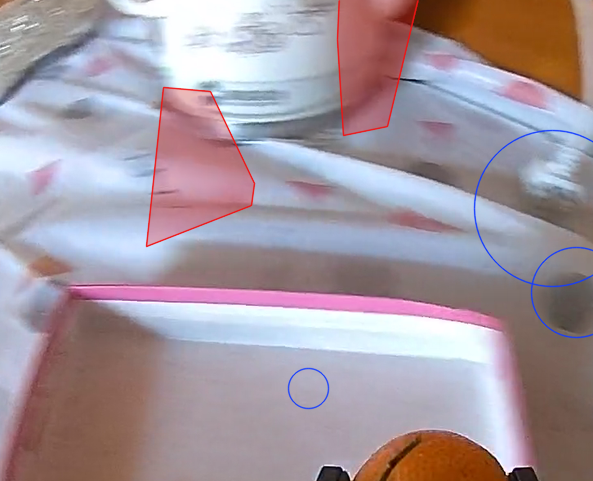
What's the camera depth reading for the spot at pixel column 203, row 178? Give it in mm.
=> about 284 mm
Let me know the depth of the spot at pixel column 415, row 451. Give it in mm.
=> about 97 mm
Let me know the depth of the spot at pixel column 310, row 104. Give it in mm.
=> about 318 mm
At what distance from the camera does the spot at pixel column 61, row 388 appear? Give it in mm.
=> about 188 mm
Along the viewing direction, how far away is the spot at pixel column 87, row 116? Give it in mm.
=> about 353 mm
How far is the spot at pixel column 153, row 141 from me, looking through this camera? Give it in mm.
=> about 318 mm
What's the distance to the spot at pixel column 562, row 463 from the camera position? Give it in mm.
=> about 171 mm
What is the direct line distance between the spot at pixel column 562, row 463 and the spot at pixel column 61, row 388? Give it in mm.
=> about 213 mm
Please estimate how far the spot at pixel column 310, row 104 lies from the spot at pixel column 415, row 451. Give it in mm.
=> about 258 mm
